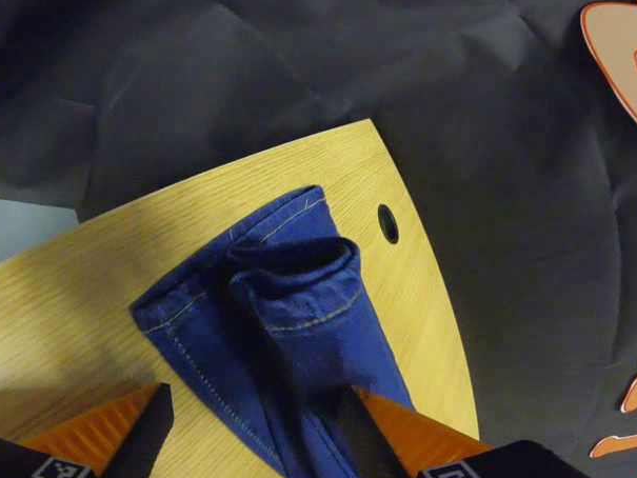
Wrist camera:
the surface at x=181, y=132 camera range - 43.5 cm.
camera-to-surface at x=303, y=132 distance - 48.1 cm.
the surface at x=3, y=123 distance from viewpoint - 25.1 cm.
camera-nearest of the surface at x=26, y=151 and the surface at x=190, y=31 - The surface at x=190, y=31.
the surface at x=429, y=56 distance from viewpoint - 40.0 cm.
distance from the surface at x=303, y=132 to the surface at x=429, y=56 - 23.8 cm.
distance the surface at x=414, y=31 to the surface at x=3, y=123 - 57.0 cm.
